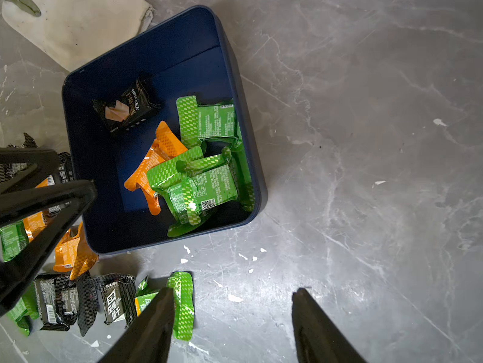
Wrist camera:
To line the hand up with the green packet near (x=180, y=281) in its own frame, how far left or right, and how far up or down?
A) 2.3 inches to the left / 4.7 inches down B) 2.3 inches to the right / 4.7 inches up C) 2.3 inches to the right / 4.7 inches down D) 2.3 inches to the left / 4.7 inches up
A

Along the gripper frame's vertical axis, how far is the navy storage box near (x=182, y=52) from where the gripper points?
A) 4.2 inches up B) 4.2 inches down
A

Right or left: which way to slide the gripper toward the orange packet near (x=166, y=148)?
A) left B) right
A

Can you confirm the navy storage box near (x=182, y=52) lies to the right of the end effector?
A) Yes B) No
B

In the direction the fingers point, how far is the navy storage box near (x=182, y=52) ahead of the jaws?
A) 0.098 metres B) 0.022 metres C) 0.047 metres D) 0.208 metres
D

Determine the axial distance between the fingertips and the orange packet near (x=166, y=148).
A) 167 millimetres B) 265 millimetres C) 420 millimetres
A

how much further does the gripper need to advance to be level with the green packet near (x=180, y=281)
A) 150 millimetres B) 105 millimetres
B

